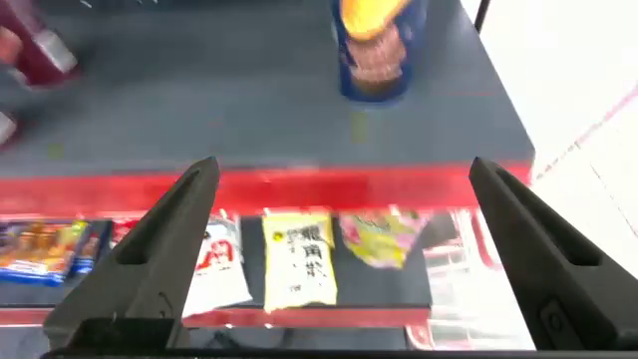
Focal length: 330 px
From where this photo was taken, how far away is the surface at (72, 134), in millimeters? 322
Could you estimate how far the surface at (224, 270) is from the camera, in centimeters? 72.3
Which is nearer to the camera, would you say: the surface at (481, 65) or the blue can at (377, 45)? blue can at (377, 45)
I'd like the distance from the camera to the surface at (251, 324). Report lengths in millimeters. 718
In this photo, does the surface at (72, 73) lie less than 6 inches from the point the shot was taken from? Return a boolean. false
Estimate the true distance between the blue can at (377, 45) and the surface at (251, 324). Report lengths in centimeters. 65.2
